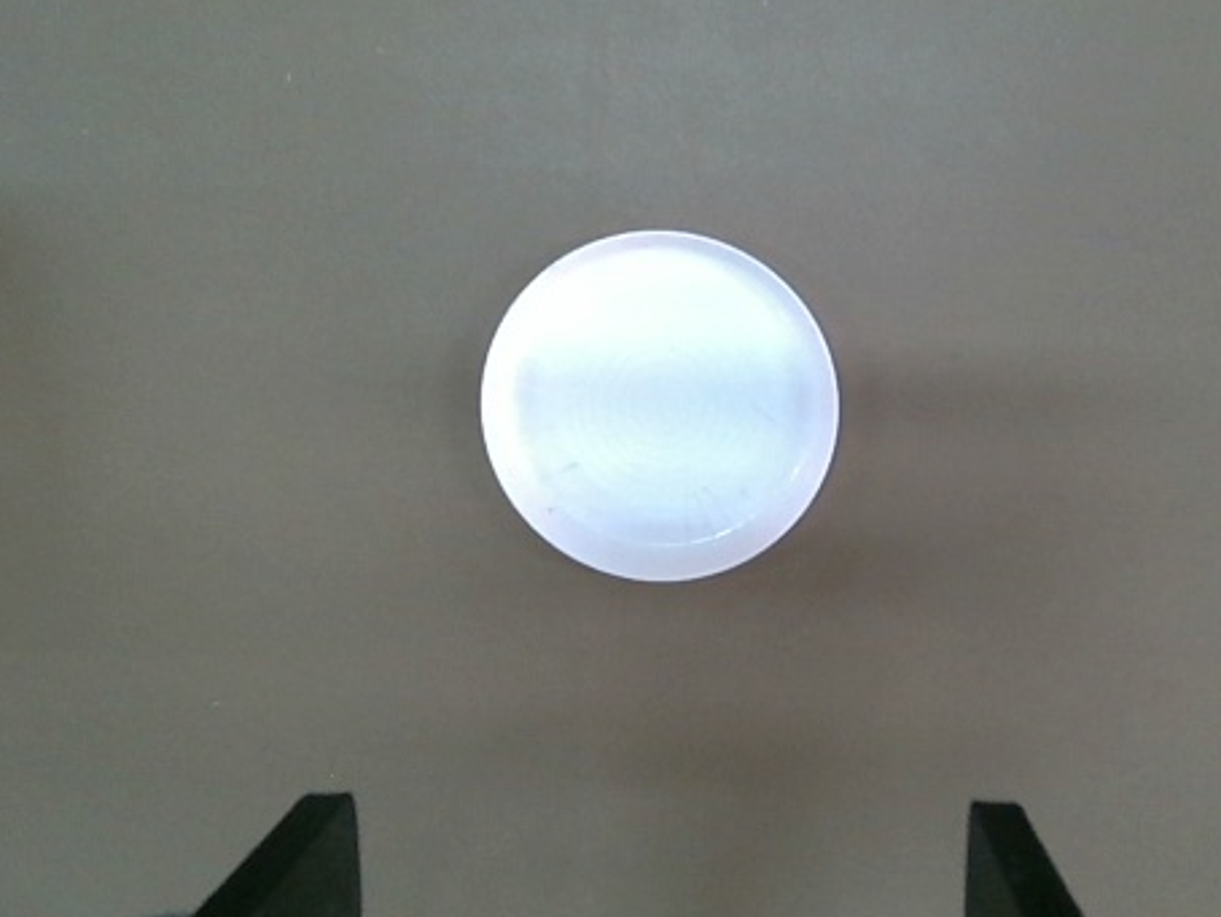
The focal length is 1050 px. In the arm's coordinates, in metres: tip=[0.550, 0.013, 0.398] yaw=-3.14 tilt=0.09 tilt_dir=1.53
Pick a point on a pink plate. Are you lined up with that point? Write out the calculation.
Pink plate: pixel (660, 407)
Where the gripper would land: (715, 409)
Offset right in the image ≈ -0.029 m
Offset up in the image ≈ 0.001 m
Image right, in the arm's axes = (cos(yaw), sin(yaw)) = (cos(-3.14), sin(-3.14)) = (-1.000, -0.002)
Image up, in the arm's axes = (-sin(yaw), cos(yaw)) = (0.002, -1.000)
Move = offset right × image right + offset up × image up = -0.029 × (-1.000, -0.002) + 0.001 × (0.002, -1.000) = (0.029, -0.001) m
Target = tip + move = (0.550, 0.013) + (0.029, -0.001) = (0.579, 0.012) m
Distance to move = √(0.029² + (-0.001)²) = 0.029 m
Lined up (within 0.02 m)? 0.029 ≥ 0.02, so no
